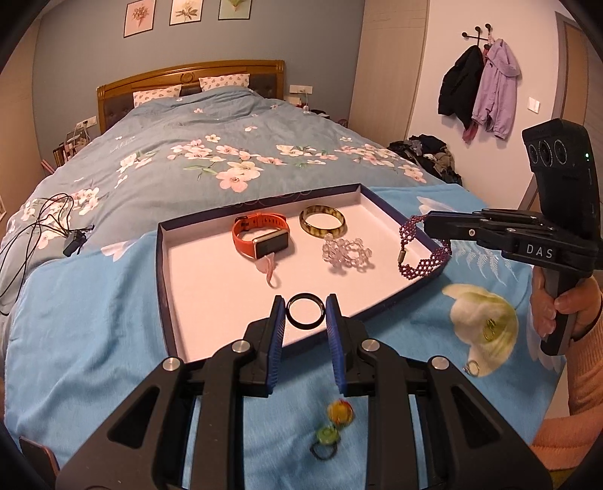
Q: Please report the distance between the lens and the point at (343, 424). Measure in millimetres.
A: 129 millimetres
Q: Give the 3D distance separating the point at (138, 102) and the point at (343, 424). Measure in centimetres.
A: 221.1 centimetres
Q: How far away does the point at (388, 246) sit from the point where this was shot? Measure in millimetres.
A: 289 millimetres
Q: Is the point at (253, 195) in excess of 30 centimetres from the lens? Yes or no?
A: Yes
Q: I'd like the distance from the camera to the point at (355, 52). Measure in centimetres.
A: 189.1 centimetres
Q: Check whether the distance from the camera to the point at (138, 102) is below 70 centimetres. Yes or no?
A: No
